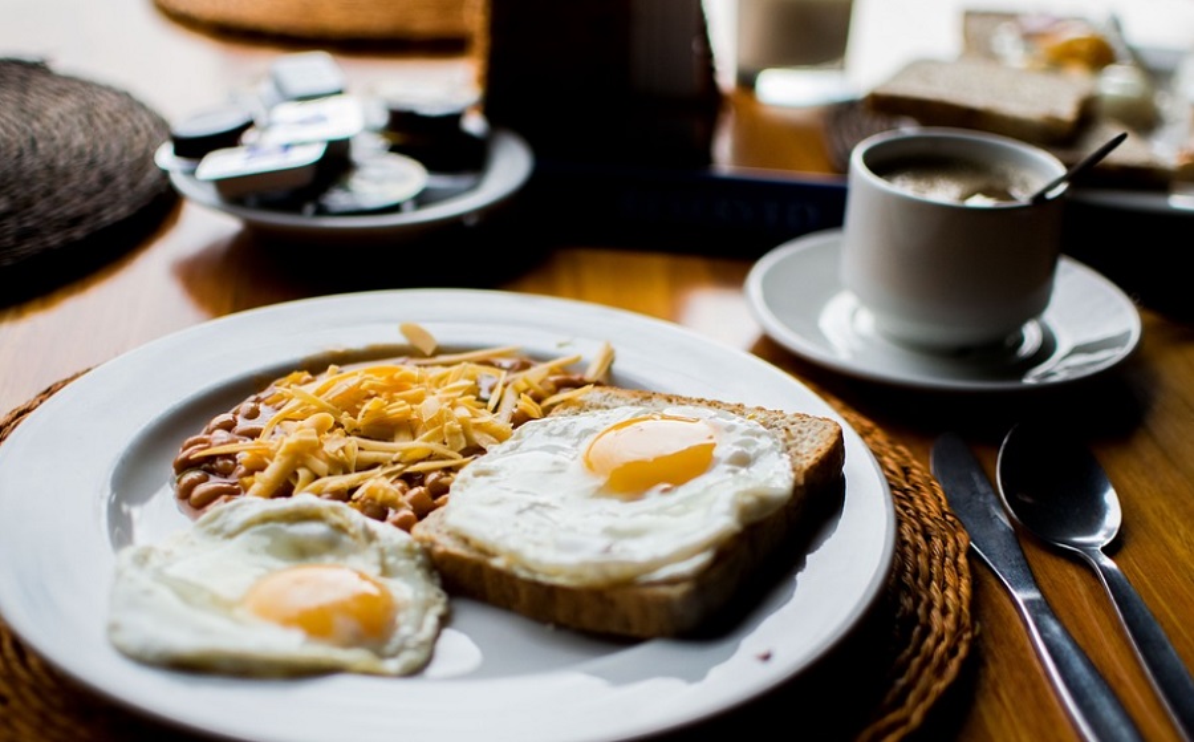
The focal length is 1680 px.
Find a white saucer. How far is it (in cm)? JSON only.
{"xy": [868, 355], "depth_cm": 63.4}
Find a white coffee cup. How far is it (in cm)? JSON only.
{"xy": [949, 236], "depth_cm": 60.0}
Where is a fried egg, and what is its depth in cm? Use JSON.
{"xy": [618, 493], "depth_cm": 50.0}
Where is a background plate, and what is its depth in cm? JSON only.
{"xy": [385, 224], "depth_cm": 66.4}
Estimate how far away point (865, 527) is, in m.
0.504
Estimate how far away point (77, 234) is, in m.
0.677
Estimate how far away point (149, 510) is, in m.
0.514
